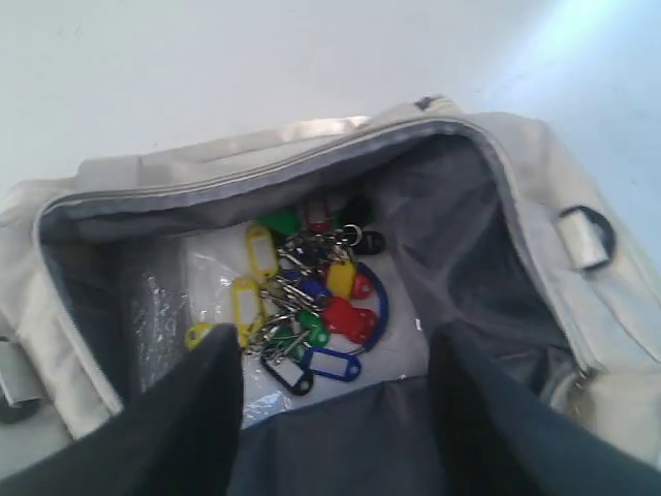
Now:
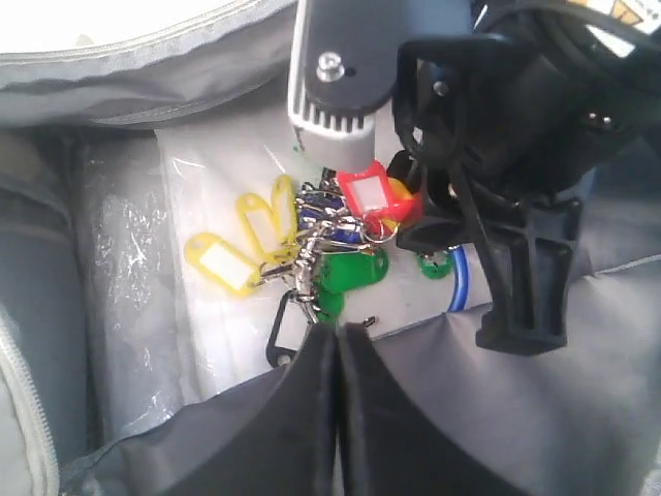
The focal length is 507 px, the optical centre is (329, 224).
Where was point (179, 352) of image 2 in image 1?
hidden
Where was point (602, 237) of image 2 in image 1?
[493, 346]
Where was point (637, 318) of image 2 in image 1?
hidden
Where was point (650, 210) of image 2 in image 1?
[523, 332]
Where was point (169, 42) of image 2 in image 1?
[212, 189]
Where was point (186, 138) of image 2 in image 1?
[205, 234]
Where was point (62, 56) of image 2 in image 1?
[135, 194]
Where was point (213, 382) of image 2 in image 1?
hidden
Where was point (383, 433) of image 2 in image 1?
on the gripper
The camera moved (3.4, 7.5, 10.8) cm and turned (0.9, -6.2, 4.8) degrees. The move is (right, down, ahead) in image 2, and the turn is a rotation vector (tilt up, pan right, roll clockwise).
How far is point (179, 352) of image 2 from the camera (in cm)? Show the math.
Match in image 1: hidden, so can't triangulate
Estimated depth ≈ 27.2 cm
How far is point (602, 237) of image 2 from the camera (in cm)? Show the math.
Match in image 1: (493, 346)
Lens distortion: small
With the camera's turn undone = (493, 346) rotated by (-0.9, 6.2, -4.8) degrees = (567, 343)
Shift in y = 343 − 237 = 106 px
Pixels from centre = 343 − 224 = 119 px
Depth = (focal length × move down − pixels from centre × move ahead) / shift = (507 × 7.5 − 119 × 10.8) / 106 = (3802.5 − 1285.2) / 106 = 2517.3 / 106 = 23.7 cm
